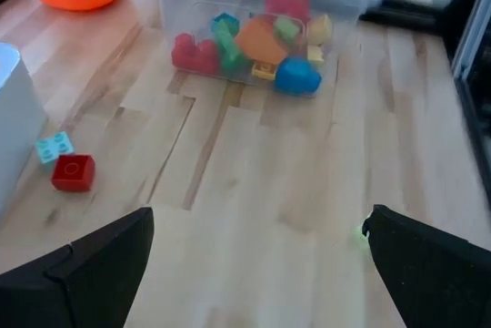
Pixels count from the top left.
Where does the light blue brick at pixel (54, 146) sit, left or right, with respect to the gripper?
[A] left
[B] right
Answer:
A
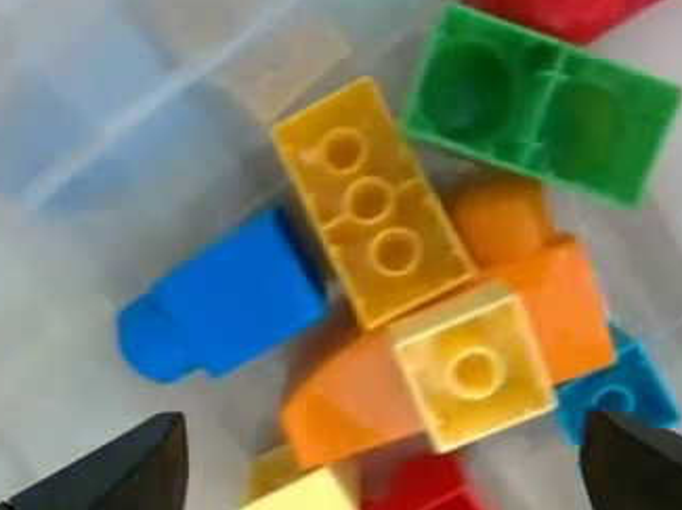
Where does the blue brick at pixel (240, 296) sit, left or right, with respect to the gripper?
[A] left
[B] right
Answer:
A
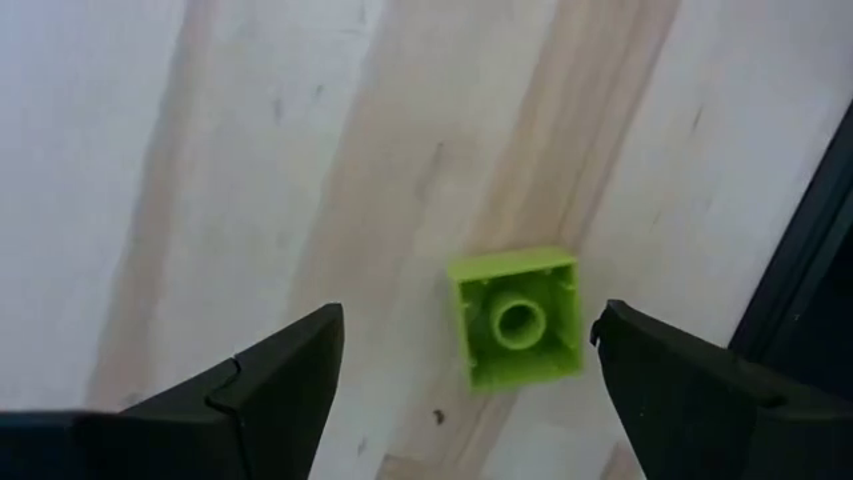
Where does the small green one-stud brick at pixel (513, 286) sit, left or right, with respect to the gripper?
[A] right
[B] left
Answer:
A
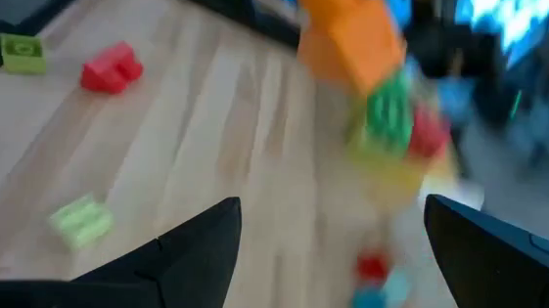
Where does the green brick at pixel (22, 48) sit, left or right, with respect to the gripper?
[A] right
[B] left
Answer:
B
